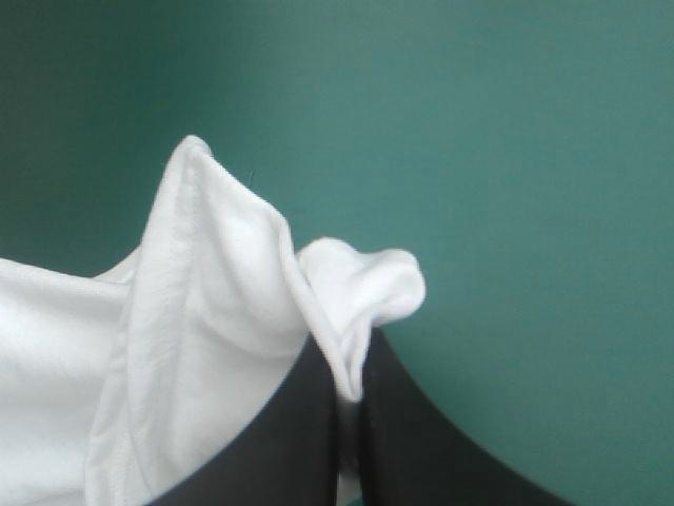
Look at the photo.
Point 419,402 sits 9 cm from the camera.
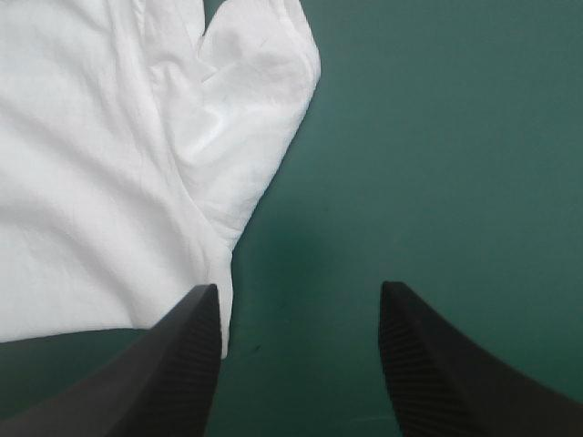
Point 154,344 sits 9 cm from the camera.
